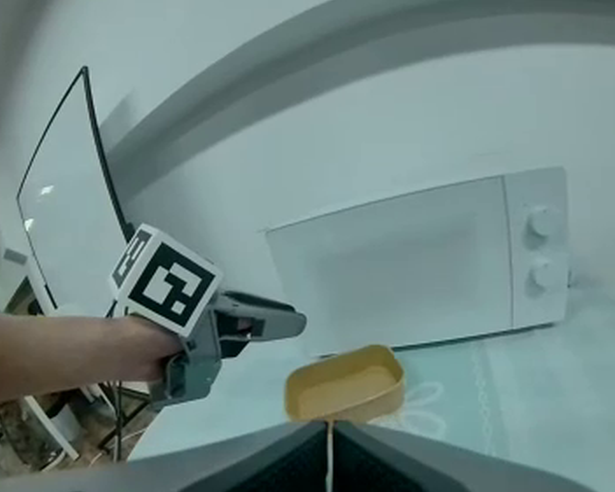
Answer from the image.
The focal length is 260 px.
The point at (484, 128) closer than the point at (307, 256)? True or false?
false

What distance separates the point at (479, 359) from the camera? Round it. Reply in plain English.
The camera is 0.32 m from the point at (479, 359).

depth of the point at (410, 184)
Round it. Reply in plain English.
About 0.69 m.

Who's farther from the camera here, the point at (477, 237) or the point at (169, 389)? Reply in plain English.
I think the point at (477, 237).

